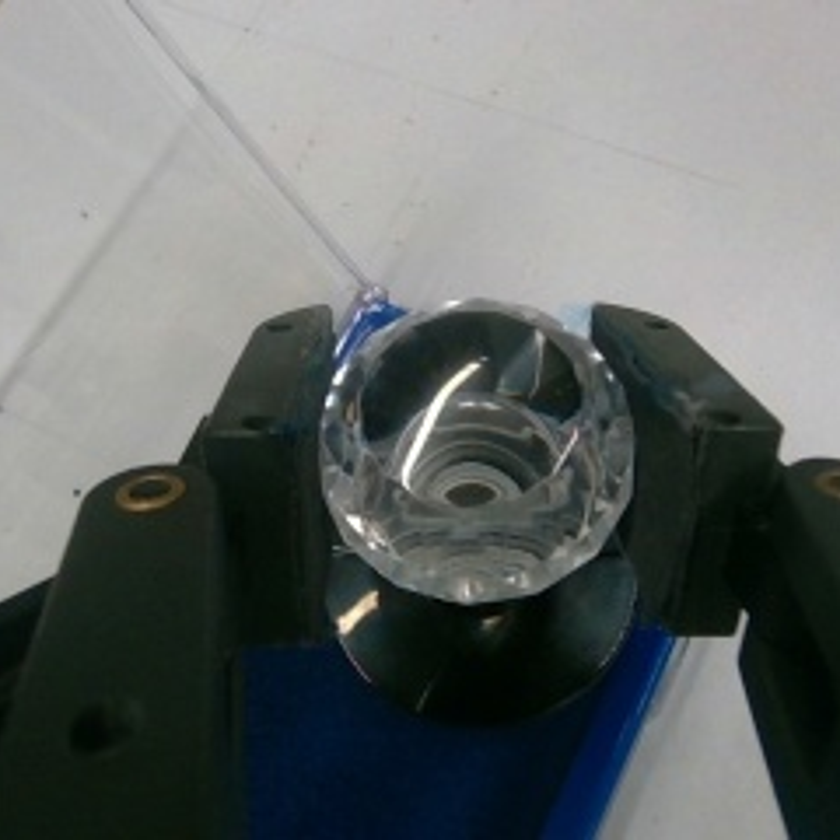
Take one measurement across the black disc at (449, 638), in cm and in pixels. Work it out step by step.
Physical size: about 4.0 cm
Opposite edges: (340, 637), (620, 641)
Size in the image = sqrt((620 - 340)^2 + (641 - 637)^2) = 280 px
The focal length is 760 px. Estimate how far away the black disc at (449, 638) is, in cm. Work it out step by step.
Distance from the camera = focal length * physical size / size in the image = 760 * 4.0 / 280 = 10.9 cm
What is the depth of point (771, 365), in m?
0.163
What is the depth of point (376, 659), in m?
0.107
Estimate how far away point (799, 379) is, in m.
0.162
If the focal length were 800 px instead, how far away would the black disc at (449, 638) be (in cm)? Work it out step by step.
Distance from the camera = focal length * physical size / size in the image = 800 * 4.0 / 280 = 11.4 cm
